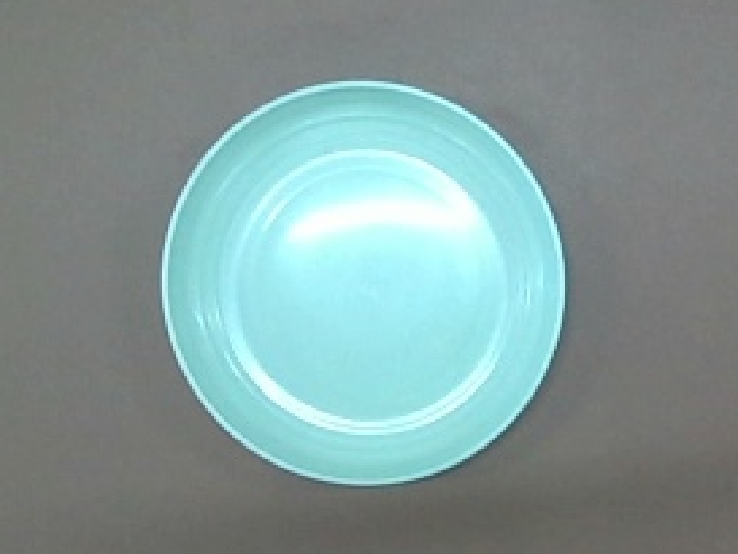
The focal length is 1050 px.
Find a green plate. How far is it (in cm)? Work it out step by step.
Position in the image: (363, 260)
Endpoints: (363, 82), (363, 485)
Size in the image = 485 − 82 = 403 px
Actual size ≈ 19.7 cm
Depth = focal length × actual size / size in the image = 1050 × 19.7 / 403 = 51.3 cm
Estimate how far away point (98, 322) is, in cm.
53.8
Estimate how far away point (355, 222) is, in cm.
52.9
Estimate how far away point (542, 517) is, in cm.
55.6
